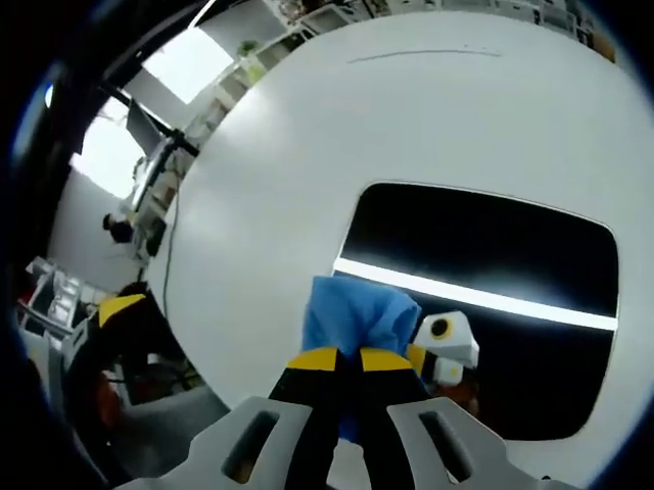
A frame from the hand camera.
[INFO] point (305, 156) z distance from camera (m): 0.234
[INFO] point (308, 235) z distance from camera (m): 0.189
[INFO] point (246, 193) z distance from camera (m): 0.265
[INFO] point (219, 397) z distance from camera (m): 0.172
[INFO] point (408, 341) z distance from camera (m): 0.109
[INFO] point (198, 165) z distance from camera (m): 0.456
